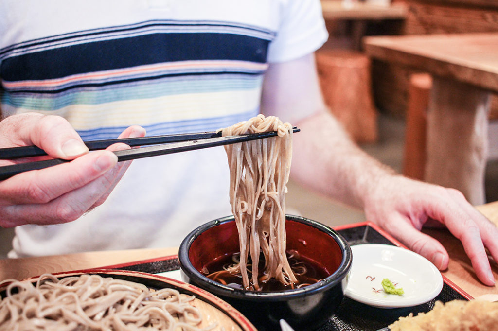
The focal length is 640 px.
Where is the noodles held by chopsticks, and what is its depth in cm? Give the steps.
Pixel: (261, 198)
Edges: (257, 116), (257, 287)
Size in the image = 287 - 116 = 171 px
True size: about 14.0 cm
Depth = focal length * true size / size in the image = 640 * 14.0 / 171 = 52.4 cm
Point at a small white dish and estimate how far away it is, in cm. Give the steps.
Pixel: (392, 270)
Edges: (350, 270), (442, 284)
Size in the image = sqrt((442 - 350)^2 + (284 - 270)^2) = 93 px
True size: about 7.7 cm
Depth = focal length * true size / size in the image = 640 * 7.7 / 93 = 53.0 cm
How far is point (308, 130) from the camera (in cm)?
77.7
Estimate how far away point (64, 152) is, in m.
0.452
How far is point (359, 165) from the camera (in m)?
0.684
